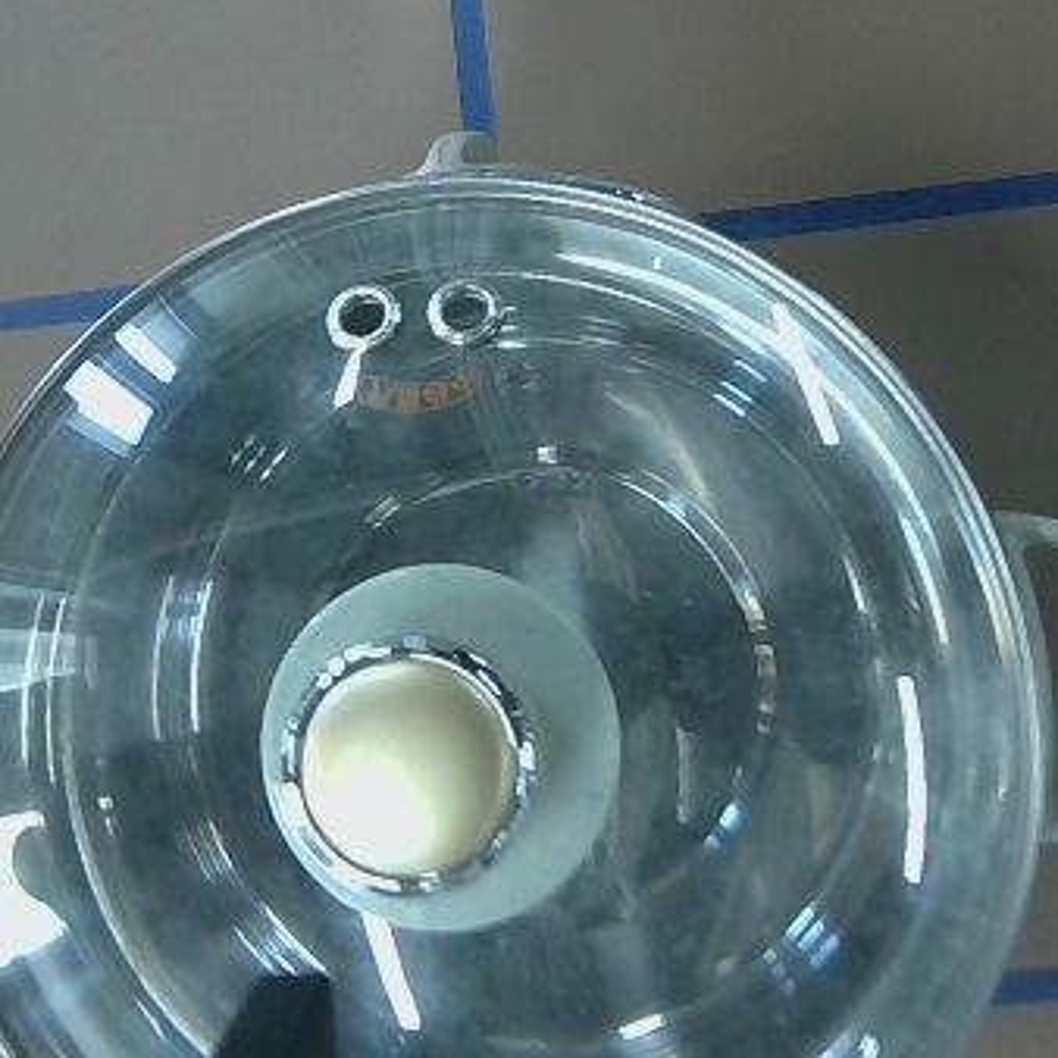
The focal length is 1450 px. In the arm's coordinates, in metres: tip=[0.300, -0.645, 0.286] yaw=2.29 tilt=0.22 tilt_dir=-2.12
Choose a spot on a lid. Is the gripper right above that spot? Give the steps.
Lid: pixel (474, 611)
Going straight down, the gripper lands at: (768, 794)
Offset right in the image ≈ -0.053 m
Offset up in the image ≈ 0.045 m
Image right, in the arm's axes = (cos(yaw), sin(yaw)) = (cos(2.29), sin(2.29)) = (-0.659, 0.752)
Image up, in the arm's axes = (-sin(yaw), cos(yaw)) = (-0.752, -0.659)
Move = offset right · image right + offset up · image up = -0.053 · (-0.659, 0.752) + 0.045 · (-0.752, -0.659) = (0.001, -0.070) m
Target = tip + move = (0.300, -0.645) + (0.001, -0.070) = (0.301, -0.715) m
Distance to move = √(0.001² + (-0.070)²) = 0.070 m
Lined up (within 0.02 m)? 0.070 ≥ 0.02, so no
